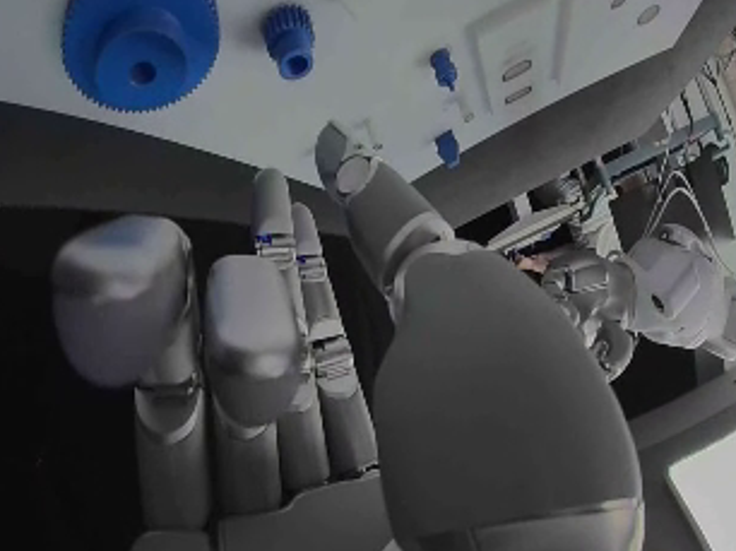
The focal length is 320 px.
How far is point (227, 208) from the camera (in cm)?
26.8
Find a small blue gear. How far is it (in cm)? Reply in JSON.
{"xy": [289, 34], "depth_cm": 11.5}
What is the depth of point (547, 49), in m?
0.196
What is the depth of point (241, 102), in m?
0.157
